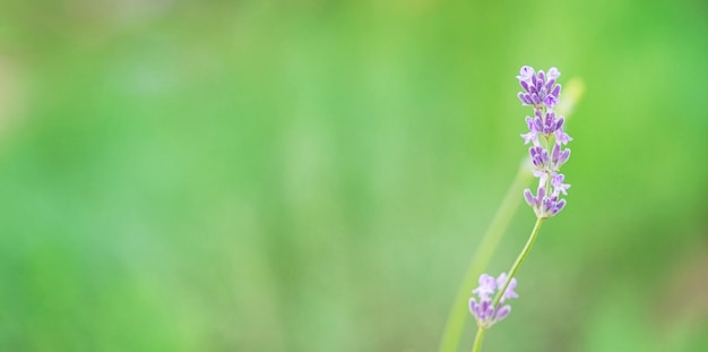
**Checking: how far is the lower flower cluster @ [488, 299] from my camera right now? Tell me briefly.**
33.0 cm, roughly.

